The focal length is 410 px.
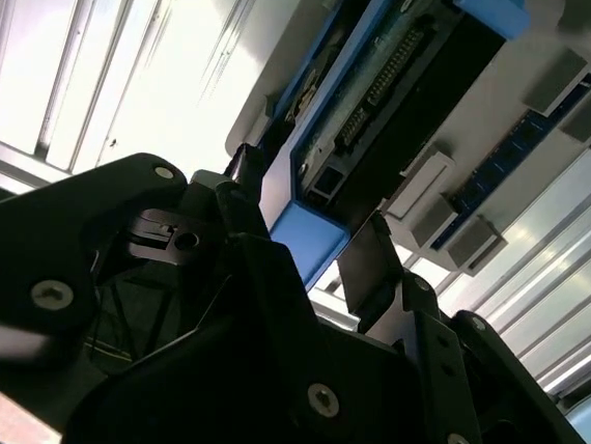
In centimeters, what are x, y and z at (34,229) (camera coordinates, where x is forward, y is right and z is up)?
(6.8, -4.5, -0.1)

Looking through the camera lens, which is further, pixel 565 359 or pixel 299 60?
pixel 565 359

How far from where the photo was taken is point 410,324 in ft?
0.323

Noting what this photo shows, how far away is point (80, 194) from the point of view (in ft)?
0.265

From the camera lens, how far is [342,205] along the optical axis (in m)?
0.125

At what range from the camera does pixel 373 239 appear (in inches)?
5.46

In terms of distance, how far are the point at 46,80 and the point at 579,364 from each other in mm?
506

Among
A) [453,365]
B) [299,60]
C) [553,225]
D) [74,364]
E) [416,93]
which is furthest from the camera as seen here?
[553,225]

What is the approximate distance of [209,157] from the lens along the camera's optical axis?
28.1 centimetres

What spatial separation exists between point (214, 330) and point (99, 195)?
1.45 inches

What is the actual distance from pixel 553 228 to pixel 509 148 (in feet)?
0.322

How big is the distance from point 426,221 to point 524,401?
0.208 metres

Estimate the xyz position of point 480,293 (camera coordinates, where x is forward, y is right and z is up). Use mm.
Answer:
(352, 156, -60)

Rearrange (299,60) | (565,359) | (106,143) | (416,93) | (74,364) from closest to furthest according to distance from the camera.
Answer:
1. (74,364)
2. (416,93)
3. (299,60)
4. (106,143)
5. (565,359)

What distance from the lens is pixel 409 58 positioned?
0.105m

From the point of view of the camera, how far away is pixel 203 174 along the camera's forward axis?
122 mm

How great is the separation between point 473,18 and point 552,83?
0.187m

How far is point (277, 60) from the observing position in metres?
0.247

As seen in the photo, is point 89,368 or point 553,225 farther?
point 553,225

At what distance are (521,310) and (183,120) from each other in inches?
12.64

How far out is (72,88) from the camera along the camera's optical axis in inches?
10.00

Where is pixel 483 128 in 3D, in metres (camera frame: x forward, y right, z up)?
(0.269, 0.121, 0.061)

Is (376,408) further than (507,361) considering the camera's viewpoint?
No
